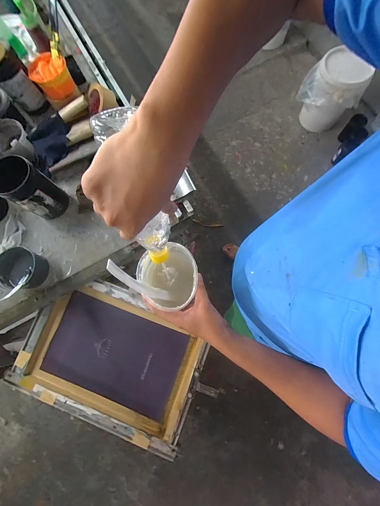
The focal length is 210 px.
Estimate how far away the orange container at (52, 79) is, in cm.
65.7
